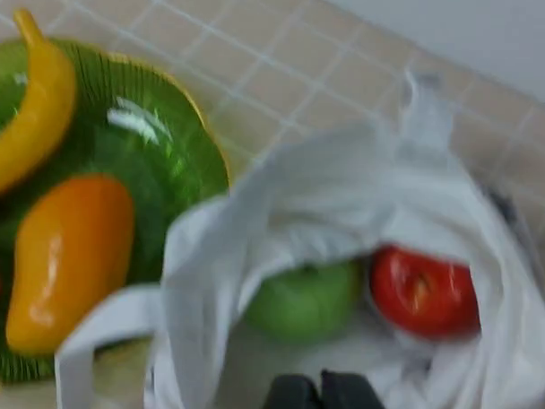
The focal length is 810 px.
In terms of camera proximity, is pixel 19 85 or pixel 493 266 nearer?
pixel 493 266

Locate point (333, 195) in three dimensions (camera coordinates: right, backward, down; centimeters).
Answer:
(3.4, -45.3, -0.5)

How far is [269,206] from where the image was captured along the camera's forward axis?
1.435 ft

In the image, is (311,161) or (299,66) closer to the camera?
(311,161)

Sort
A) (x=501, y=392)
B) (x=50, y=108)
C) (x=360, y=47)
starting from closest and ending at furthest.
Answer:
1. (x=501, y=392)
2. (x=50, y=108)
3. (x=360, y=47)

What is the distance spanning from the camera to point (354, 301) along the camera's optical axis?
1.590 ft

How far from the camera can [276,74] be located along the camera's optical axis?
23.61 inches

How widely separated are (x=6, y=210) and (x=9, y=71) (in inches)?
3.94

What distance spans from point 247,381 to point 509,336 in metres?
0.156

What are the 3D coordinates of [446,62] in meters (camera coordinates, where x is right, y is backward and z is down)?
(0.133, -0.621, -0.108)

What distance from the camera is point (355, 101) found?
1.961 feet

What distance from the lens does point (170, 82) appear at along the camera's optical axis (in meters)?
0.541

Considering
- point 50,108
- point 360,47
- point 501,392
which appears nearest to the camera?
point 501,392

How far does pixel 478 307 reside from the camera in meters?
0.452

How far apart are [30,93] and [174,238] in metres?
0.166

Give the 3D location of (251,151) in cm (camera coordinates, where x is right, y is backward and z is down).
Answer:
(-1.5, -56.6, -3.7)

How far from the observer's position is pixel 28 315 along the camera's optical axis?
1.485 ft

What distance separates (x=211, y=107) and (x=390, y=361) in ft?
0.720

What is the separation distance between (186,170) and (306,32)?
0.536 ft

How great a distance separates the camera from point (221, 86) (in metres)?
0.588

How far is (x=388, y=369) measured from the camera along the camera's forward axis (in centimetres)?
48.5

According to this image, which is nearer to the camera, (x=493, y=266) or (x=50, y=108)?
(x=493, y=266)

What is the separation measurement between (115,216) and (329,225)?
0.127m
